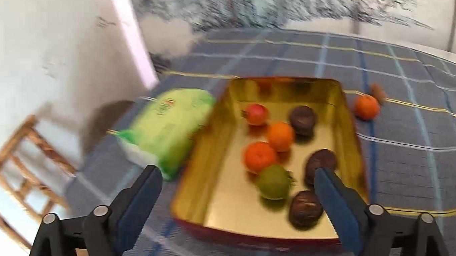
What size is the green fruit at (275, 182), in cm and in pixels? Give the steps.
Real size ~ 3.8 cm
Endpoints: (262, 198), (287, 170)
Apparent size = sqrt((287 - 262)**2 + (198 - 170)**2) = 38 px
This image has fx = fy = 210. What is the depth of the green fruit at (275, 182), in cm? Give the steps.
Distance from the camera = focal length * real size / apparent size = 210 * 3.8 / 38 = 21.0 cm
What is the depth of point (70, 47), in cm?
61.9
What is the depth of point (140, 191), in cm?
8.1
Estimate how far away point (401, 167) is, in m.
0.201
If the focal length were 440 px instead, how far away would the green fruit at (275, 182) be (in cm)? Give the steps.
Distance from the camera = focal length * real size / apparent size = 440 * 3.8 / 38 = 44.0 cm
